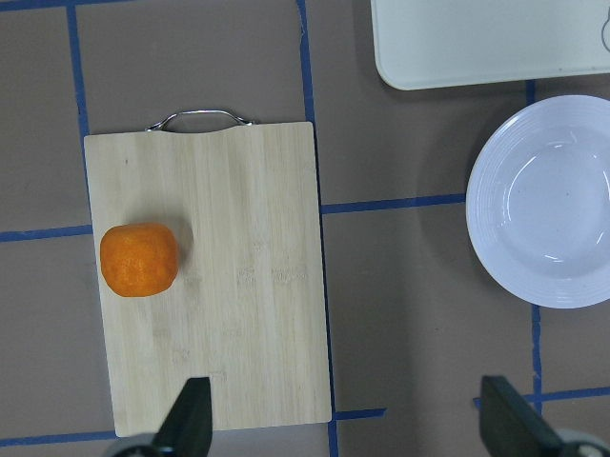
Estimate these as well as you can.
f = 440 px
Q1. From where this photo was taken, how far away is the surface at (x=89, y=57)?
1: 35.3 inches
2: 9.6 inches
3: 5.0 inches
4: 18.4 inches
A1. 4: 18.4 inches

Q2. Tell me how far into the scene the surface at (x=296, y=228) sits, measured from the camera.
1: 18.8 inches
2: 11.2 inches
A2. 1: 18.8 inches

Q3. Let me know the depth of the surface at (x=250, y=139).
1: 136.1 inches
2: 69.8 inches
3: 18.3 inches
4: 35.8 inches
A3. 3: 18.3 inches

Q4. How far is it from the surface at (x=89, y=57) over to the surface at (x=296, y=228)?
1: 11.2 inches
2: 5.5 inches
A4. 1: 11.2 inches

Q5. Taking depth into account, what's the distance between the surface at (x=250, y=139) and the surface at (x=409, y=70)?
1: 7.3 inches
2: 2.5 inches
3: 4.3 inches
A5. 1: 7.3 inches

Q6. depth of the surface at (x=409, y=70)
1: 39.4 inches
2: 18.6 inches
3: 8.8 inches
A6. 2: 18.6 inches

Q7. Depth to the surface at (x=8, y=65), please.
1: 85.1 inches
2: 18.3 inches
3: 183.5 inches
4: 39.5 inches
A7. 2: 18.3 inches

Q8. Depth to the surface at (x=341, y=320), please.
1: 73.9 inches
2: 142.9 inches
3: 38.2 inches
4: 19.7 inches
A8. 4: 19.7 inches

